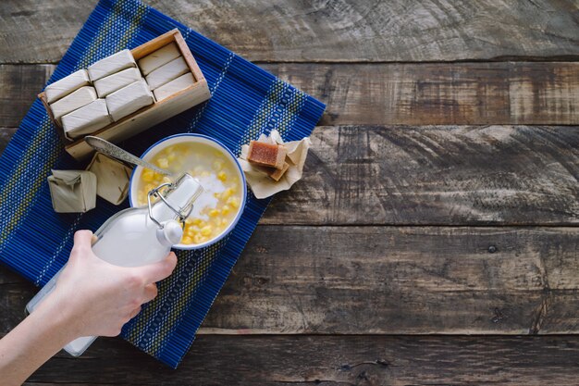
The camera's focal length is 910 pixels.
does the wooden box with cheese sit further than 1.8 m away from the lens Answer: No.
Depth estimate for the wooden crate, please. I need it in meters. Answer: 1.026
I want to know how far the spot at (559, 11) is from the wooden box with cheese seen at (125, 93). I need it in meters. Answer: 0.552
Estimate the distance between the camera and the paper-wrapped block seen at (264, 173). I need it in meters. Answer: 1.085
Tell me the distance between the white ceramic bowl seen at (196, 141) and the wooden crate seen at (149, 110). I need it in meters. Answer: 0.071
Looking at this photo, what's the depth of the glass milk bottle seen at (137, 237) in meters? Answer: 0.959
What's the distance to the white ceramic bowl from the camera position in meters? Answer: 1.065
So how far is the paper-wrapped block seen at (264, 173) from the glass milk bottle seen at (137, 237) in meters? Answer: 0.195
